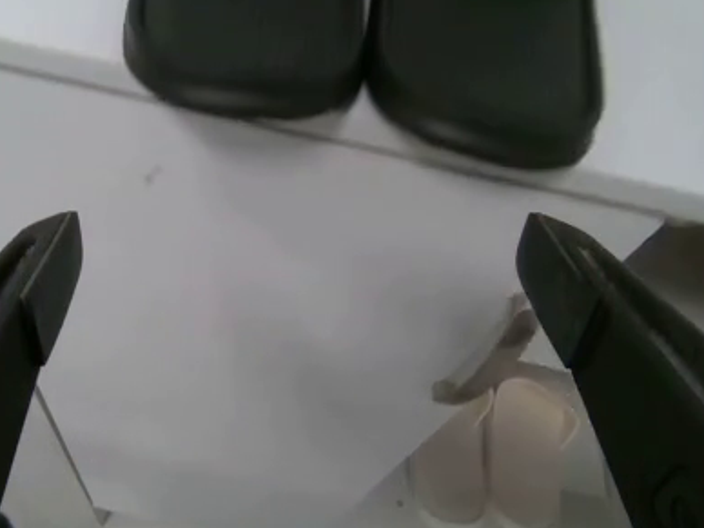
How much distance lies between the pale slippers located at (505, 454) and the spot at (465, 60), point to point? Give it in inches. Around 19.3 inches.
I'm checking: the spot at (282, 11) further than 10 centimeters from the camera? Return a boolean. true
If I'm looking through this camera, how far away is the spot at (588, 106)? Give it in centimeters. It's about 22.2 centimeters away.
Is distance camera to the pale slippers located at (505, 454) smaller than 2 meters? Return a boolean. true
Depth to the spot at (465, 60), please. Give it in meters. Estimated at 0.221 meters.
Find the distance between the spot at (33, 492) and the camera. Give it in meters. 0.789 meters from the camera.
